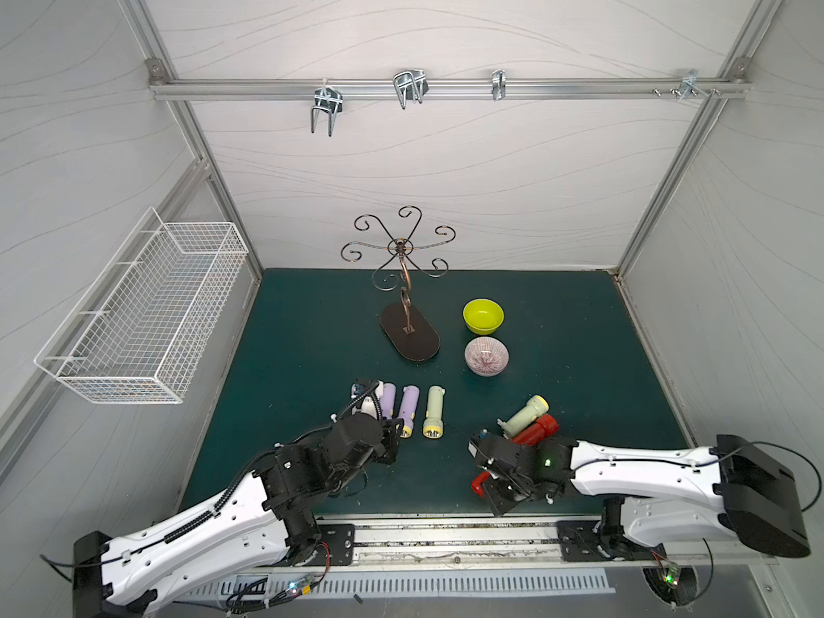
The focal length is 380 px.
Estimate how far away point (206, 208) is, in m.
0.99
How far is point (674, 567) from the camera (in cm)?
72.3
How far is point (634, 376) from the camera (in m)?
1.00
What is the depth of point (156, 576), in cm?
45.0
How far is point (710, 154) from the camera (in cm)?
89.9
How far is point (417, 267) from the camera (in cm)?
80.3
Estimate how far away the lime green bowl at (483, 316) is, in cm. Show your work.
Actual span ~ 11.5 cm
Edges: (463, 316), (503, 316)
Span in the image = 503 - 463 = 40 px
Distance from the camera = focal length * actual span / span in the image = 380 * 11.5 / 40 = 109.2 cm
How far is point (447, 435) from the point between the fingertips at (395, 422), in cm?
17.9
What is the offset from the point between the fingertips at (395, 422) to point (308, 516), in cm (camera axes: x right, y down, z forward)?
-14.5, 14.1, -8.4
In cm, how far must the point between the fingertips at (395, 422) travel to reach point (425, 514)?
22.4
